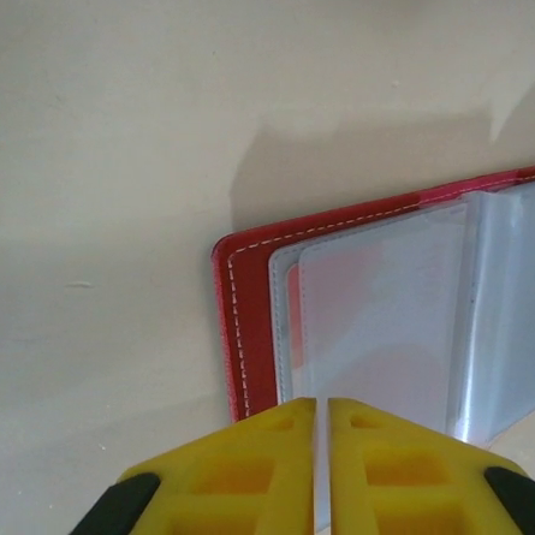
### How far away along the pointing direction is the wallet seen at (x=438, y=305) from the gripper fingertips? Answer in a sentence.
Counting only the direction the gripper points, the wallet seen at (x=438, y=305) is ahead of the jaw tips by 4.6 cm.

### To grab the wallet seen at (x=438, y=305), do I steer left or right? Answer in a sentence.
Aligning the TCP with the wallet seen at (x=438, y=305) requires a shift to the right.

